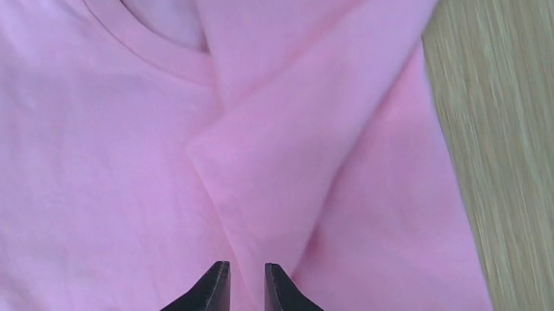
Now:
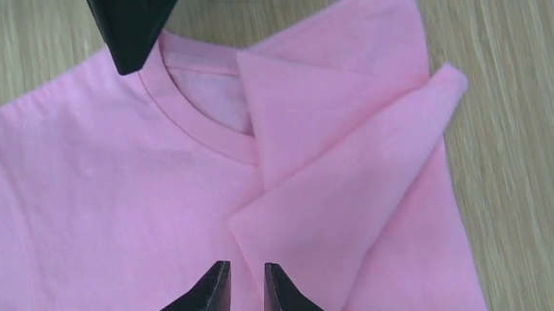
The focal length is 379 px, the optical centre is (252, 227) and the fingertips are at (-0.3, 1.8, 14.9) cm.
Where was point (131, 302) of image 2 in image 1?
[88, 242]
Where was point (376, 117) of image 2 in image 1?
[342, 22]
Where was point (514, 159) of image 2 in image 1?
[502, 64]
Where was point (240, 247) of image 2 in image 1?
[200, 177]
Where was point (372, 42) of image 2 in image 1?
out of view
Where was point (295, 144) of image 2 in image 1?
[254, 58]
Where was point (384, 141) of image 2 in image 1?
[353, 48]
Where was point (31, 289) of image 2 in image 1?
out of view
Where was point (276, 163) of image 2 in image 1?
[234, 80]
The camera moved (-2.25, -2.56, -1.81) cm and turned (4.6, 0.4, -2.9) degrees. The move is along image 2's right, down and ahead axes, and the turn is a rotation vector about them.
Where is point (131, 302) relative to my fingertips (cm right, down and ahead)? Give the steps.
Match in image 1: (88, 242)
Lens distortion: small
Corrected for the turn = (88, 242) rotated by (-4.6, -0.4, 2.9) degrees = (83, 264)
Disparity in x = 83 − 131 = -48 px
Pixels from centre = 83 − 252 = -169 px
Depth = (focal length × move right − pixels from centre × move ahead) / disparity = (379 × (-2.25) − (-169) × (-1.81)) / (-48) = (-852.75 − 305.89) / (-48) = -1158.64 / (-48) = 24.1 cm
Right of the camera = (x − centre x) × depth / focal length = (131 − 252) × 24.1 / 379 = -7.7 cm
Down from the camera = (y − centre y) × depth / focal length = (302 − 227) × 24.1 / 379 = 4.8 cm
From the fingertips = (right, down, depth) − fingertips = (-7.7, 4.8, 24.1) − (-0.3, 1.8, 14.9) = (-7.4, 3.0, 9.2) cm
If I closed now, would that point be between the fingertips? no
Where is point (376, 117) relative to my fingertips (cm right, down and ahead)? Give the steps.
Match in image 1: (342, 22)
Lens distortion: small
Corrected for the turn = (342, 22) rotated by (-4.6, -0.4, 2.9) degrees = (345, 65)
Disparity in y = 65 − 117 = -52 px
Pixels from centre = 65 − 227 = -162 px
Depth = (focal length × move down − pixels from centre × move ahead) / disparity = (379 × (-2.56) − (-162) × (-1.81)) / (-52) = (-970.24 − 293.22) / (-52) = -1263.46 / (-52) = 24.3 cm
Right of the camera = (x − centre x) × depth / focal length = (376 − 252) × 24.3 / 379 = 8.0 cm
Down from the camera = (y − centre y) × depth / focal length = (117 − 227) × 24.3 / 379 = -7.1 cm
From the fingertips = (right, down, depth) − fingertips = (8.0, -7.1, 24.3) − (-0.3, 1.8, 14.9) = (8.3, -8.9, 9.4) cm
If I closed now, would that point be between the fingertips? no
